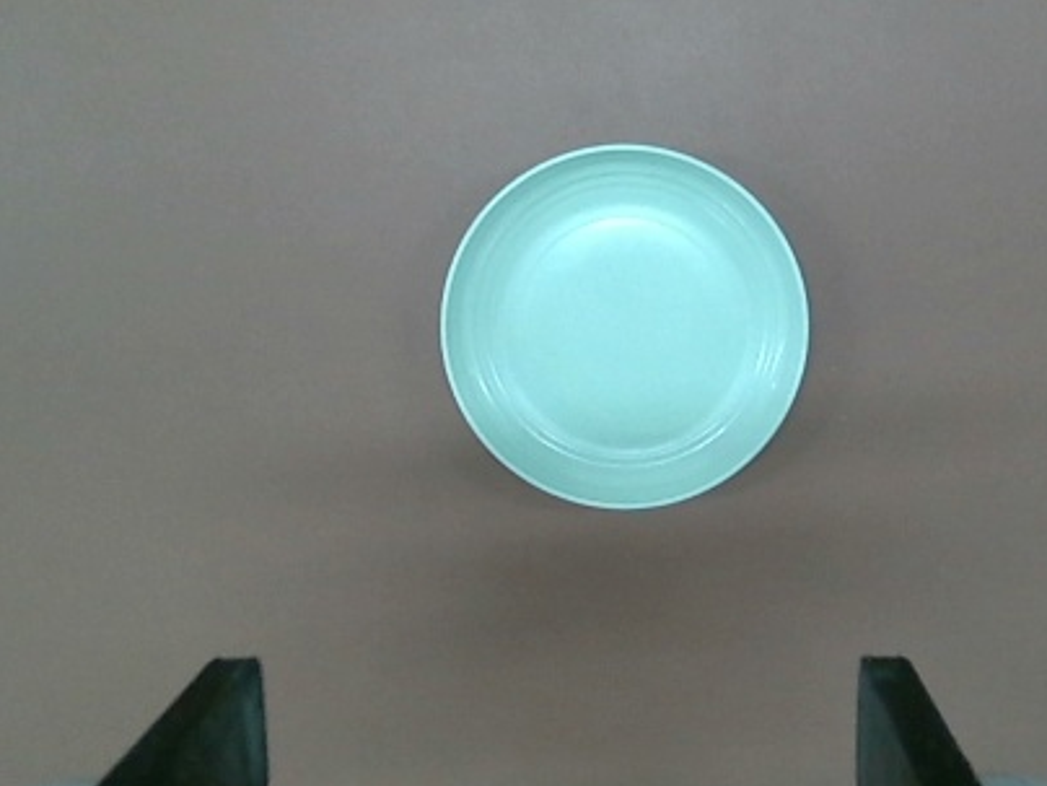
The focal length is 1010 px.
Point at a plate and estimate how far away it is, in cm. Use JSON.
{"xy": [623, 307], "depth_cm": 55.7}
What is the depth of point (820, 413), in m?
0.57
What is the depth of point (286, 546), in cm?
57.8
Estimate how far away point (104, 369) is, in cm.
56.9
